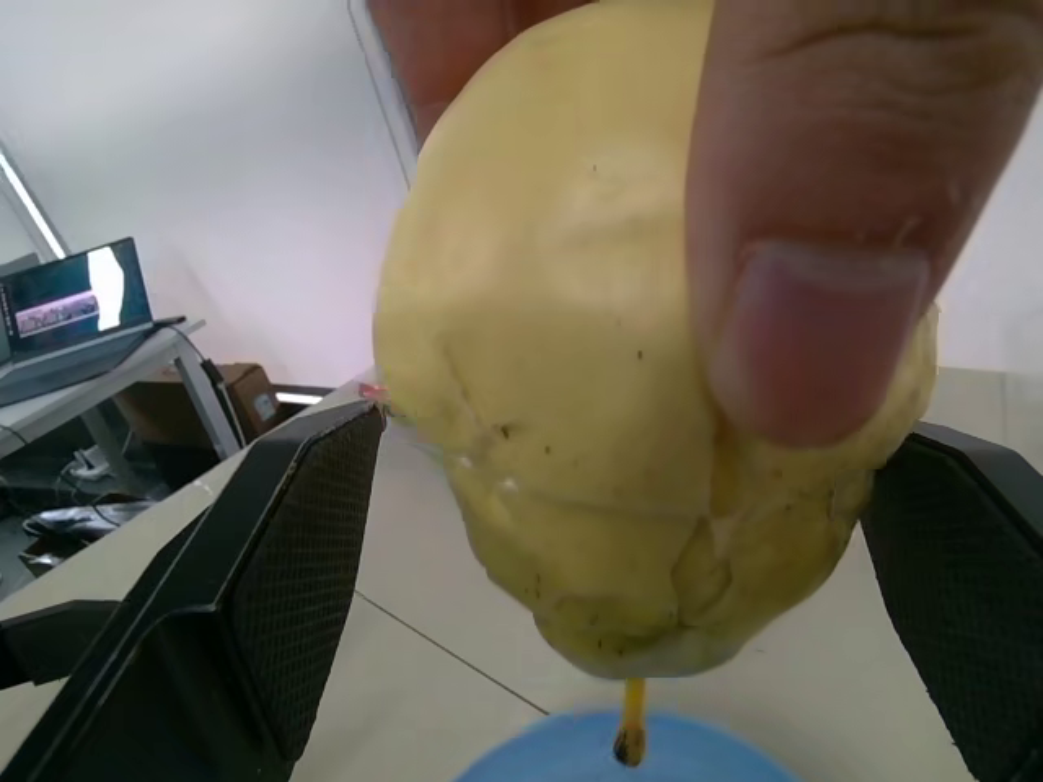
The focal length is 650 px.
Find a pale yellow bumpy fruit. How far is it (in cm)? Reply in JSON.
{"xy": [654, 533], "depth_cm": 6.3}
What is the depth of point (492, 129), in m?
0.066
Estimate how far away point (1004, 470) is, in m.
0.069
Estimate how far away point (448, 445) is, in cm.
6.8
